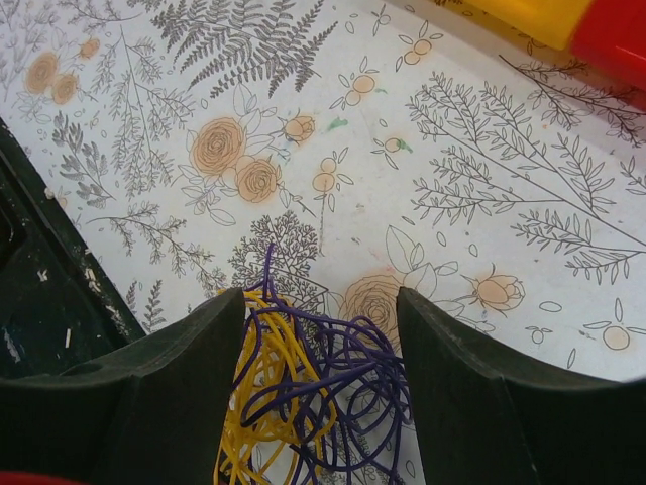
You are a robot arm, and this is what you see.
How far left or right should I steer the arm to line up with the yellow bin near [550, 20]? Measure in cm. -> right: 9.4 centimetres
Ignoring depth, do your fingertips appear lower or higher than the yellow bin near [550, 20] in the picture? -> lower
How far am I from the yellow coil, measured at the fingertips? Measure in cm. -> 5.2 centimetres
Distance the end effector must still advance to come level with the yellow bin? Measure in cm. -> 9.3 centimetres
